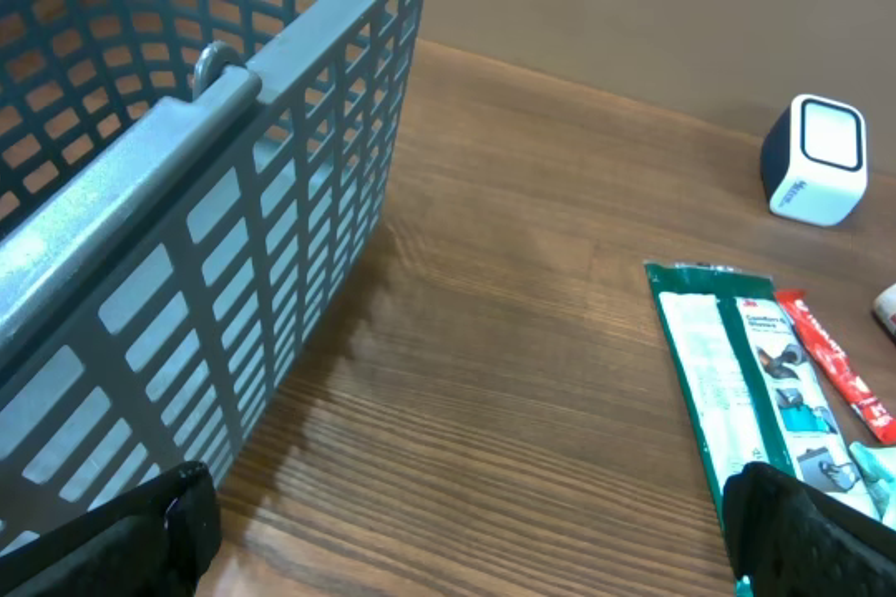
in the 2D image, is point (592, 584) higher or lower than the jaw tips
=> lower
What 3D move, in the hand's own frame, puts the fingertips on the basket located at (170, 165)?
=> 2.9 inches to the left, 1.7 inches up, 2.4 inches forward
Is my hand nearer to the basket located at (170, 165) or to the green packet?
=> basket
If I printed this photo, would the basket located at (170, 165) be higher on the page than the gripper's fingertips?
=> yes
